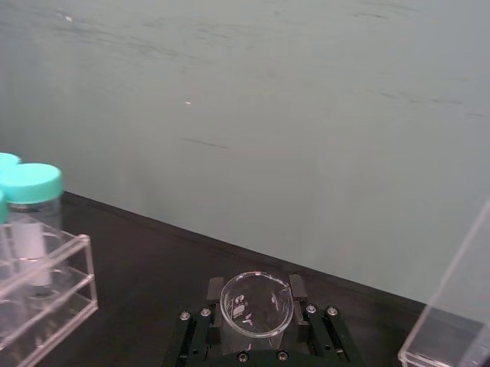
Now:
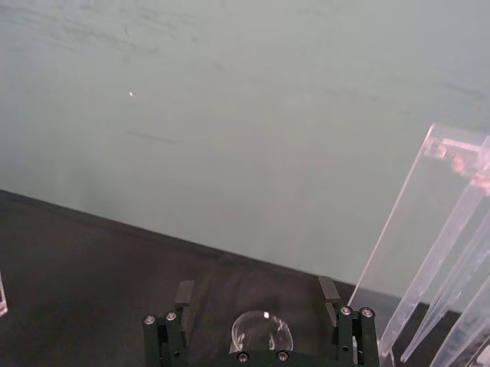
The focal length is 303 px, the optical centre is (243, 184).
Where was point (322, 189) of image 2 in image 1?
[379, 195]
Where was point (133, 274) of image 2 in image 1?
[196, 278]
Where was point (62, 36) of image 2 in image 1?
[127, 52]
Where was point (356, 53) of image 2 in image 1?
[419, 54]
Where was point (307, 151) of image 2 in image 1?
[363, 157]
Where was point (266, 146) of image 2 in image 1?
[319, 151]
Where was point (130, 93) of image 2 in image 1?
[187, 102]
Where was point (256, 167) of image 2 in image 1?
[309, 172]
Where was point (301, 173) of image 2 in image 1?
[356, 179]
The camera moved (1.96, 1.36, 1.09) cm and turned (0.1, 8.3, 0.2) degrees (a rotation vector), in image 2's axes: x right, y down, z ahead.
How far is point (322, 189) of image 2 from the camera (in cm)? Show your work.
In image 1: (379, 195)
Lens distortion: small
With the camera's turn undone = (379, 195) rotated by (-0.1, -8.3, -0.2) degrees = (329, 195)
Parallax in x = 329 - 322 = 7 px, too small to triangulate
Depth ≈ 67.9 cm
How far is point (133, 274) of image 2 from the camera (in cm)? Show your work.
In image 1: (196, 278)
Lens distortion: small
With the camera's turn undone = (196, 278) rotated by (-0.1, -8.3, -0.2) degrees = (150, 282)
Parallax in x = 150 - 133 = 17 px
Pixels from centre = 150 - 243 = -93 px
Depth = (focal length · move right - pixels from centre · move ahead) / parallax = (303 · 1.96 - (-93) · 1.09) / 17 = (593.88 - (-101.37)) / 17 = 695.25 / 17 = 40.9 cm
